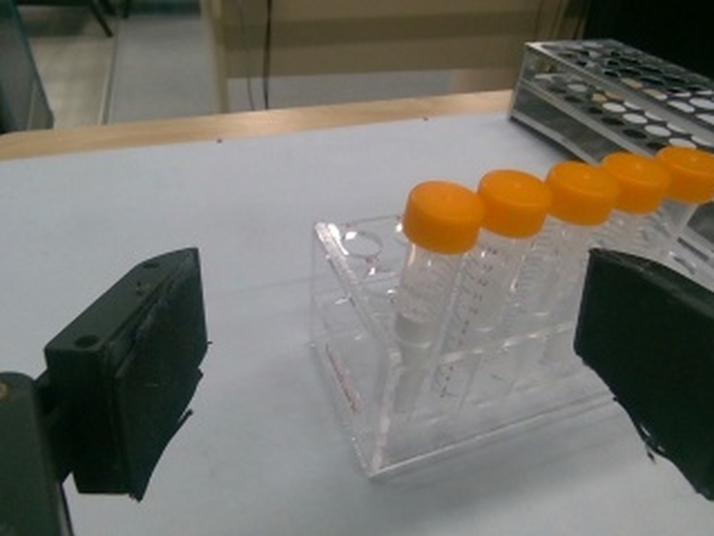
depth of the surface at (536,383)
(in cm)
19.8 centimeters
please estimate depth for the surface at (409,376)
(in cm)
15.8 centimeters
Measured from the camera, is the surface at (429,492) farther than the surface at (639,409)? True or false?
true
